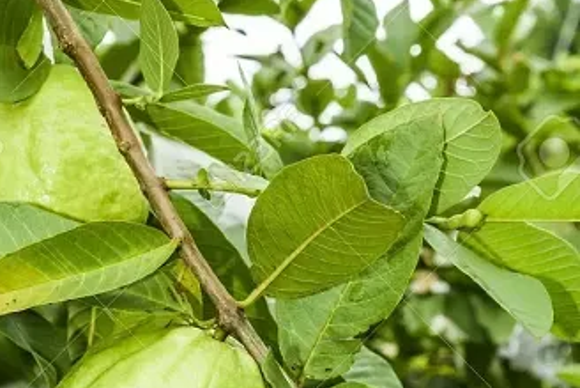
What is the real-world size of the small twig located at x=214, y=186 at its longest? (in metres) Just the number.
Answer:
0.038
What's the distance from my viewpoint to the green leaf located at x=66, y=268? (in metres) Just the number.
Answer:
0.710
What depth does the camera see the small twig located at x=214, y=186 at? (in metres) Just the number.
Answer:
0.751
